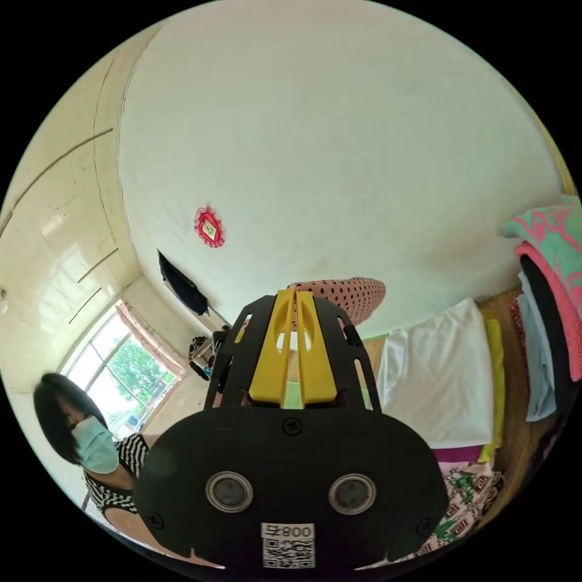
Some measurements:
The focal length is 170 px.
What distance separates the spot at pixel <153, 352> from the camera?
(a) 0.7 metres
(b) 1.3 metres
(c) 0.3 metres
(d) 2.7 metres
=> (d) 2.7 metres
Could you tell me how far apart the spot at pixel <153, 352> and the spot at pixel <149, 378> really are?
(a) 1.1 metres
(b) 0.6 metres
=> (b) 0.6 metres
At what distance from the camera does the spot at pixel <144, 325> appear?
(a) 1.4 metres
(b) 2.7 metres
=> (b) 2.7 metres
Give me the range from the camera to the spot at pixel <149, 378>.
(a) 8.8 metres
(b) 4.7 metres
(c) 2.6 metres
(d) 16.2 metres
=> (c) 2.6 metres
